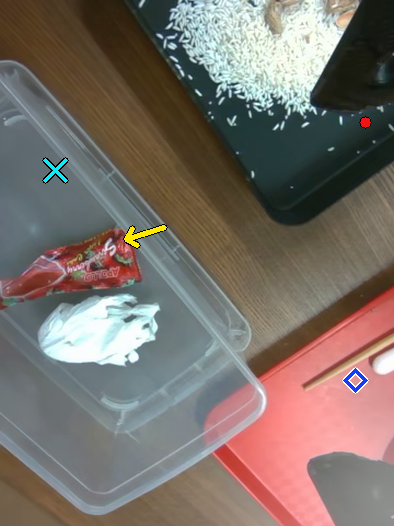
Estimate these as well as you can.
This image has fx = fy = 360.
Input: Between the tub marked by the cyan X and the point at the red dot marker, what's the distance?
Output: 10.4 inches
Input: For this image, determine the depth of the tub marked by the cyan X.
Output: 12.1 inches
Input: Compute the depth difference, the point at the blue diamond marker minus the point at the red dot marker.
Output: 2.2 inches
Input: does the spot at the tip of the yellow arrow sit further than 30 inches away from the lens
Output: no
